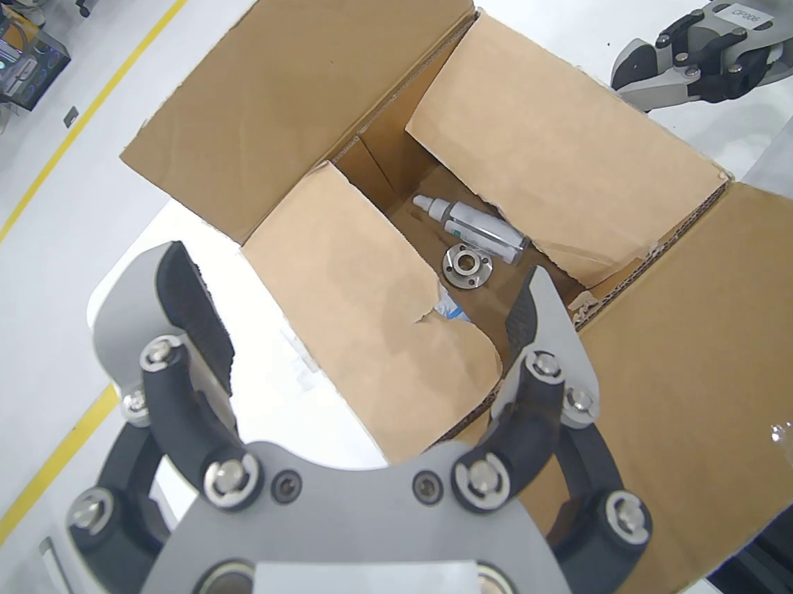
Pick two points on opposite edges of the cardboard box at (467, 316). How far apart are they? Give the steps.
Real size ≈ 31.0 cm
Edges: (373, 436), (632, 109)
Apparent size = √((632 - 373)² + (436 - 109)²) = 417 px
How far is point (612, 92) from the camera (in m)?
0.242
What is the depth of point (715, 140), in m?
0.338
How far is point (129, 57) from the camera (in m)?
1.832
